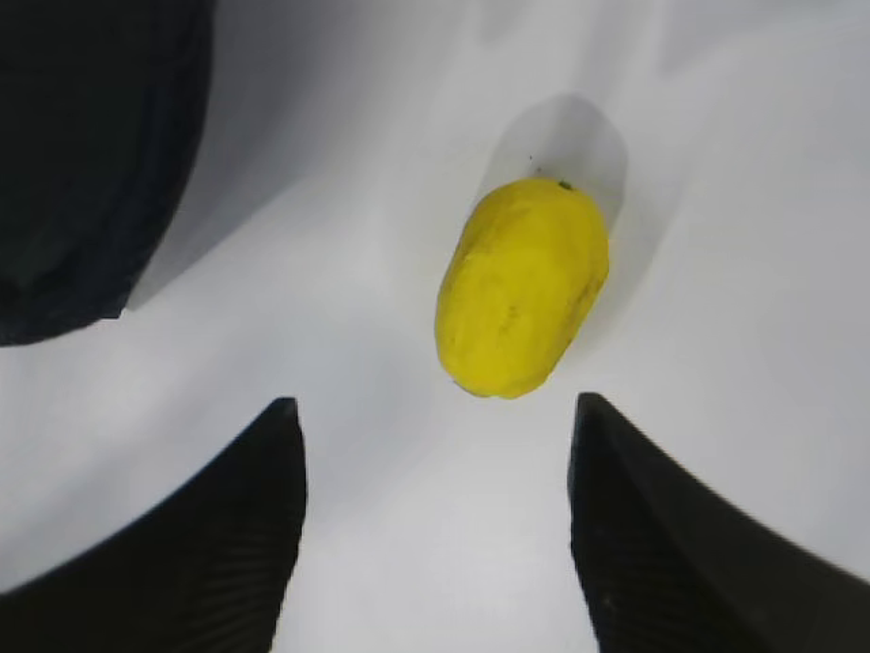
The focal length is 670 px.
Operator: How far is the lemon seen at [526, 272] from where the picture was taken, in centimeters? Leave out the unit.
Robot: 18.0
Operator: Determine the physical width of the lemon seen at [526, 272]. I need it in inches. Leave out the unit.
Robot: 1.7
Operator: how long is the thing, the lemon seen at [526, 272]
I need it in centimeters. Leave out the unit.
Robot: 6.5
